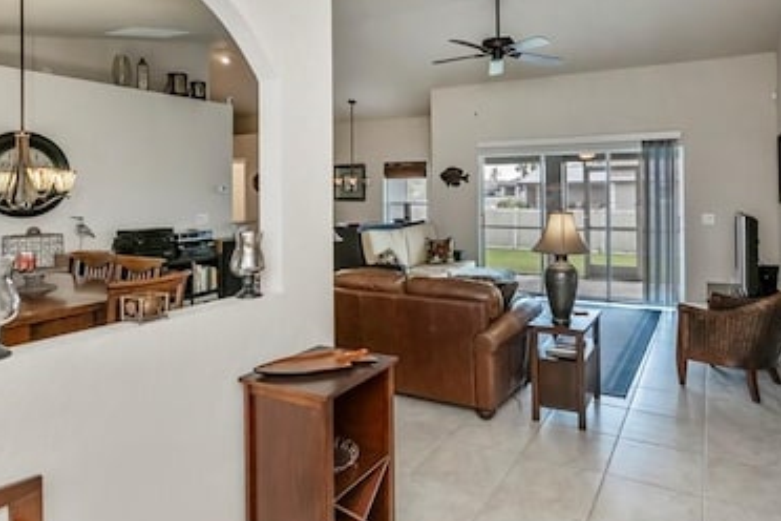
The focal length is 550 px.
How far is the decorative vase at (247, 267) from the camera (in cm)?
219.9
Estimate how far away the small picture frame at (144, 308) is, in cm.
194.4
